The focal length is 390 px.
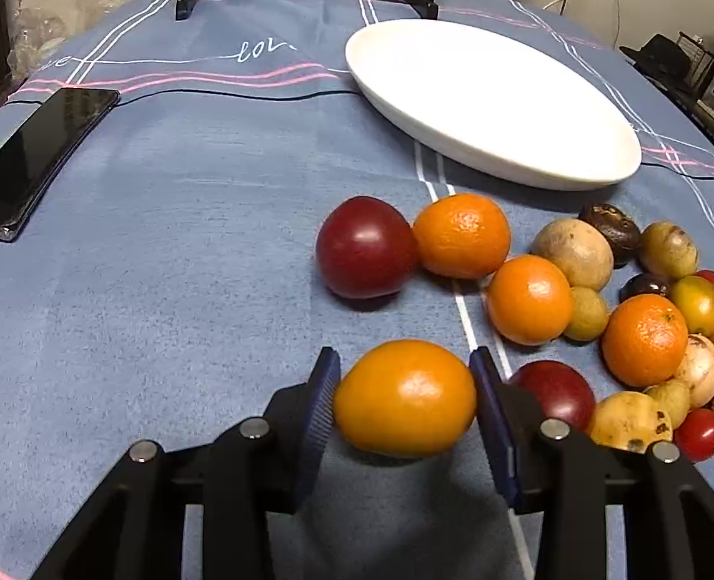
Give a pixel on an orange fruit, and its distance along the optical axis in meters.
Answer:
[405, 398], 0.101 meters

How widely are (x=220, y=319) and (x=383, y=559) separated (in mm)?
110

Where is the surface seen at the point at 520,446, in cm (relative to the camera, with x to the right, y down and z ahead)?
(3.4, 3.5, 7.3)

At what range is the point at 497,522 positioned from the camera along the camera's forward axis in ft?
0.374

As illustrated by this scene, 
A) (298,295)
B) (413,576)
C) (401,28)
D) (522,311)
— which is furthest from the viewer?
(401,28)

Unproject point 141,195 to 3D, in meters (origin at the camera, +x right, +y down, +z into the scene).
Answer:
(-0.121, -0.049, 0.184)

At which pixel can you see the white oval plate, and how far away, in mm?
[491,103], 281 mm

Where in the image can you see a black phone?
[38, 153]

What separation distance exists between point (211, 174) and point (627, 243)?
245 mm

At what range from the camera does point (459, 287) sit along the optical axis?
17.7 cm

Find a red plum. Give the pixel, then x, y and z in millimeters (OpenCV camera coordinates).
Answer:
[366,254], at (3, -13, 143)

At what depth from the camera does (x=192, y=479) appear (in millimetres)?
72

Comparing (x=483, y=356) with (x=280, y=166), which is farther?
(x=280, y=166)

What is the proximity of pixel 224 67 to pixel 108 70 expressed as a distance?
0.398 feet

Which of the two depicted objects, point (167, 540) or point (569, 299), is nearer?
point (167, 540)

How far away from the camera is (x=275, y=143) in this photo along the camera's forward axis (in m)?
0.219

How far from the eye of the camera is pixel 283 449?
3.12 inches

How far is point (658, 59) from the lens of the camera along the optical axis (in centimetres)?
82.7

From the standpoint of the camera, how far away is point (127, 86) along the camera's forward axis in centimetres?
24.5

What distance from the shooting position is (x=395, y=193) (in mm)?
205

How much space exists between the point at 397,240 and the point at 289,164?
3.91 inches
